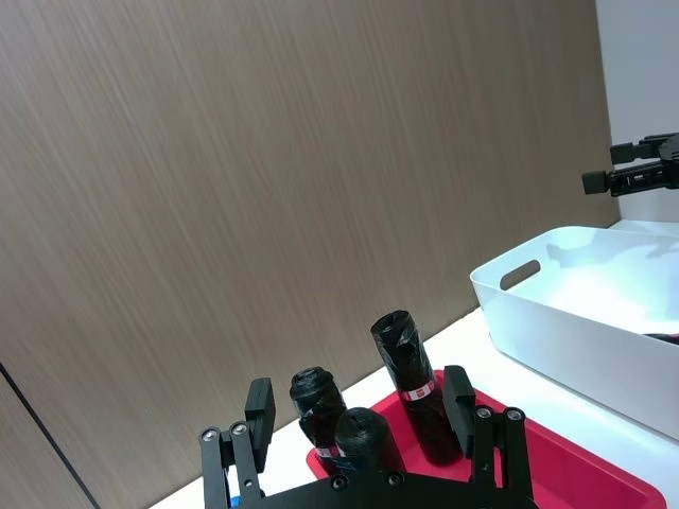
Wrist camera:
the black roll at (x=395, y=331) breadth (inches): 1.5
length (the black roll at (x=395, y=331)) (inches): 6.3
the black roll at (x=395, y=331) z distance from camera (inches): 15.6
